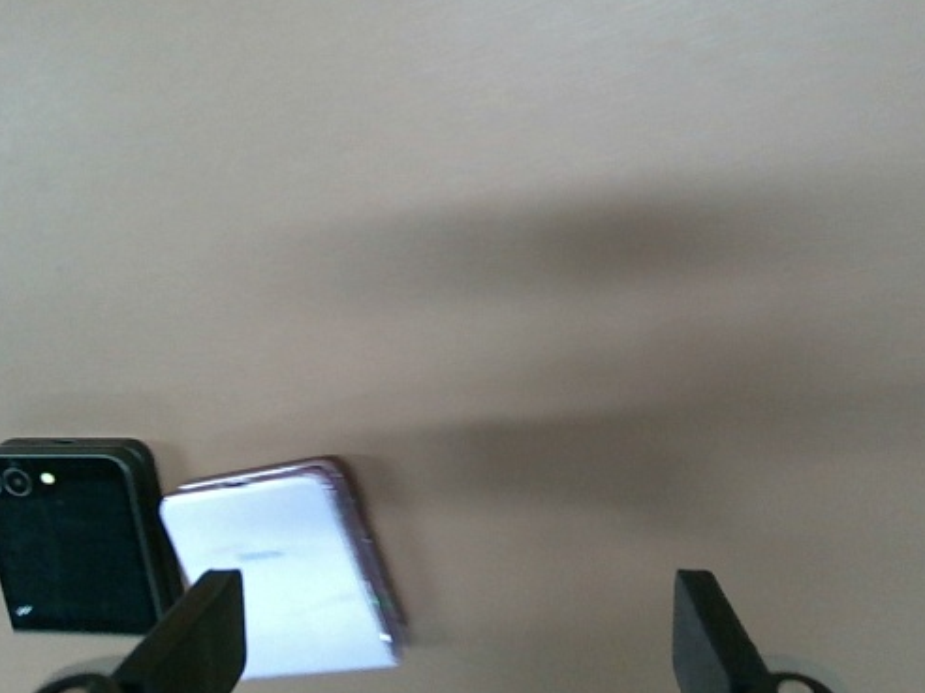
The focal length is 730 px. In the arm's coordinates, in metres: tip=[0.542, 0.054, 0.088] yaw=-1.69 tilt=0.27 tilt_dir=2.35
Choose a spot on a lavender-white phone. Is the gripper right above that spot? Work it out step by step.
Lavender-white phone: at (281, 564)
Going straight down, the gripper lands at: (523, 406)
Gap right in the picture: about -0.091 m
Gap up in the picture: about -0.062 m
Picture right, in the arm's axes = (cos(yaw), sin(yaw)) = (cos(-1.69), sin(-1.69)) = (-0.119, -0.993)
Picture up, in the arm's axes = (-sin(yaw), cos(yaw)) = (0.993, -0.119)
Move = gap right * picture right + gap up * picture up = -0.091 * (-0.119, -0.993) + (-0.062) * (0.993, -0.119) = (-0.051, 0.098) m
Target = tip + move = (0.542, 0.054) + (-0.051, 0.098) = (0.491, 0.152) m
Length of the move = sqrt((-0.051)^2 + 0.098^2) = 0.110 m
Lined up (within 0.02 m)? 0.110 >= 0.02, so no
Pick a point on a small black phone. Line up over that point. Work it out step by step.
Small black phone: at (68, 534)
Going straight down, the gripper lands at: (523, 406)
Gap right in the picture: about -0.182 m
Gap up in the picture: about -0.058 m
Picture right, in the arm's axes = (cos(yaw), sin(yaw)) = (cos(-1.69), sin(-1.69)) = (-0.119, -0.993)
Picture up, in the arm's axes = (-sin(yaw), cos(yaw)) = (0.993, -0.119)
Move = gap right * picture right + gap up * picture up = -0.182 * (-0.119, -0.993) + (-0.058) * (0.993, -0.119) = (-0.036, 0.188) m
Target = tip + move = (0.542, 0.054) + (-0.036, 0.188) = (0.506, 0.242) m
Length of the move = sqrt((-0.036)^2 + 0.188^2) = 0.191 m
Lined up to begin with (within 0.02 m)? 0.191 >= 0.02, so no
